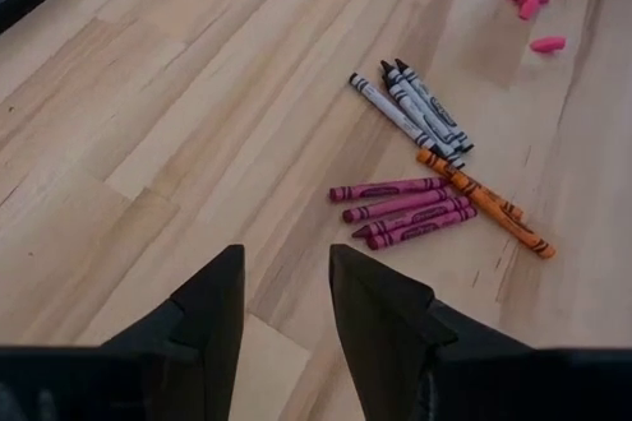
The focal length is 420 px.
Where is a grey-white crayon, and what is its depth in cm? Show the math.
Pixel: (360, 83)
Opposite edges: (352, 75), (431, 148)
Apparent span = √((431 - 352)² + (148 - 75)²) = 108 px
Physical span ≈ 8.1 cm
Depth = focal length × physical span / apparent span = 420 × 8.1 / 108 = 31.5 cm
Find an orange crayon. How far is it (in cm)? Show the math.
Pixel: (465, 184)
Opposite edges: (420, 150), (552, 254)
Apparent span = √((552 - 420)² + (254 - 150)²) = 168 px
Physical span ≈ 11.2 cm
Depth = focal length × physical span / apparent span = 420 × 11.2 / 168 = 28.0 cm
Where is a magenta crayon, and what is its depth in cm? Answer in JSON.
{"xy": [379, 241], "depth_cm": 26.1}
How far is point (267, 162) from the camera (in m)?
0.28
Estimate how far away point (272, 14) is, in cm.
33.8
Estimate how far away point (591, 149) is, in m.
0.33
